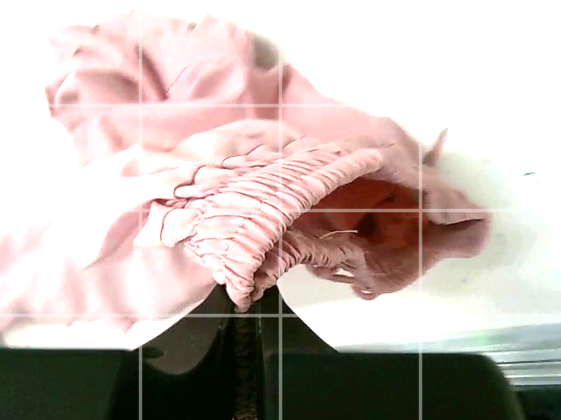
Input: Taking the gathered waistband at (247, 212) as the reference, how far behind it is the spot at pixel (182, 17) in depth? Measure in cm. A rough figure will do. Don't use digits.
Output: thirty-three centimetres
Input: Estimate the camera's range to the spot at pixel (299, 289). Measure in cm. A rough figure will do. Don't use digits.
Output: forty-six centimetres
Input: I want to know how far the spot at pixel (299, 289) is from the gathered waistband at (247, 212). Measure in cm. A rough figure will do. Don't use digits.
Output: thirty-four centimetres
